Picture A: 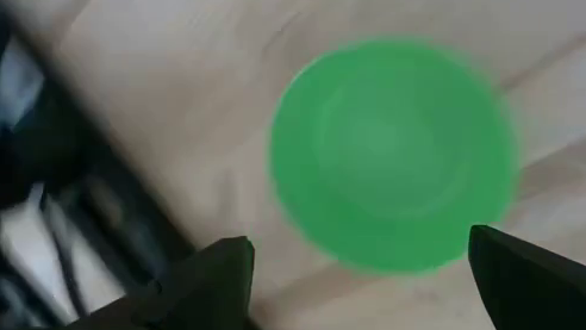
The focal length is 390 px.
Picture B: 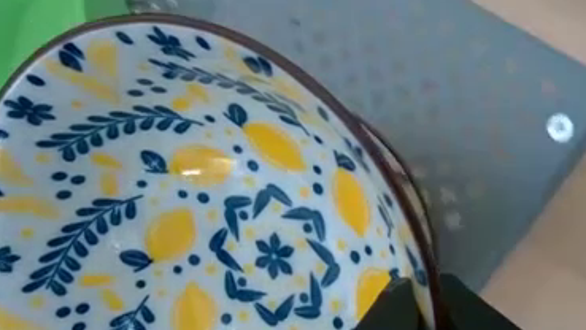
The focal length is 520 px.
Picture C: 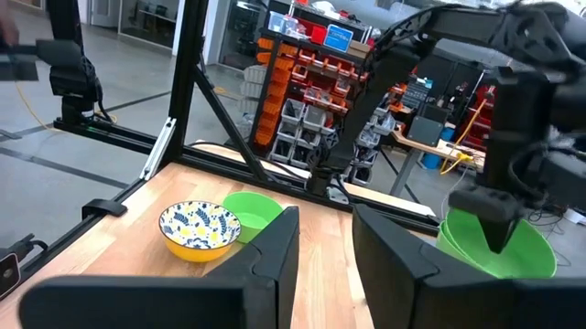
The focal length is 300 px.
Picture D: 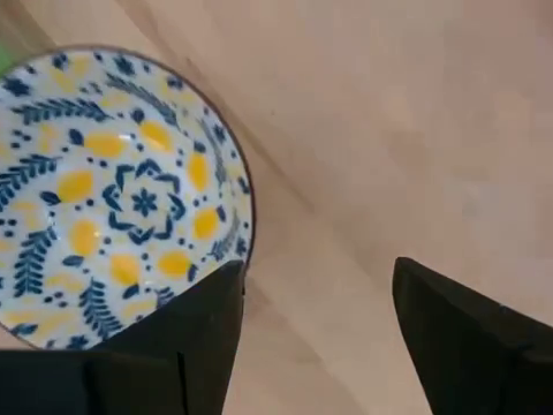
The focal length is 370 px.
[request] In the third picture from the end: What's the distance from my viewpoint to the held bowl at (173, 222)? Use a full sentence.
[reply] The held bowl at (173, 222) sits 6.3 inches from the camera.
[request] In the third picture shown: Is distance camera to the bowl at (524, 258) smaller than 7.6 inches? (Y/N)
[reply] N
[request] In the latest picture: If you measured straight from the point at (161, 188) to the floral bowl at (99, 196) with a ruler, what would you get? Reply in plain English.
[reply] Straight-line distance, the point at (161, 188) to the floral bowl at (99, 196): 1.3 inches.
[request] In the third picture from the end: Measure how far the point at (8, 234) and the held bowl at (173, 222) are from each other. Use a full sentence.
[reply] The real-world distance between the point at (8, 234) and the held bowl at (173, 222) is approximately 1.7 inches.
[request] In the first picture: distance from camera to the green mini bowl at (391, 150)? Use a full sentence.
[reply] The depth of the green mini bowl at (391, 150) is 9.2 inches.
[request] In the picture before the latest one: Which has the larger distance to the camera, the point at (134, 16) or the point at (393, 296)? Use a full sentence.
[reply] Measured from the camera, the farther of the point at (134, 16) and the point at (393, 296) is the point at (134, 16).
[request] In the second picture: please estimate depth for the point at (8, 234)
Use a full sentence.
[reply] Measured from the camera, the point at (8, 234) is 5.9 inches away.
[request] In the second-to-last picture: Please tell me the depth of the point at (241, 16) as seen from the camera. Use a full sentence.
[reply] The depth of the point at (241, 16) is 194.5 inches.
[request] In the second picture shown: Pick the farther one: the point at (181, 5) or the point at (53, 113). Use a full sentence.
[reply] Between the point at (181, 5) and the point at (53, 113), the object deeper in the scene is the point at (181, 5).
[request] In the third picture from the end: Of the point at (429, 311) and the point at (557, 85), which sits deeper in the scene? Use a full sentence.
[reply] Ranking the point at (429, 311) and the point at (557, 85) by depth, the farther comes out as the point at (557, 85).
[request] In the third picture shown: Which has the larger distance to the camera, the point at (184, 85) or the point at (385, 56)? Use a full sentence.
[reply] Between the point at (184, 85) and the point at (385, 56), the greater distance from the camera belongs to the point at (184, 85).
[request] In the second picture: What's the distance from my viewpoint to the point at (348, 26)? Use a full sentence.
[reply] Relative to the camera, the point at (348, 26) sits at a depth of 9.0 inches.
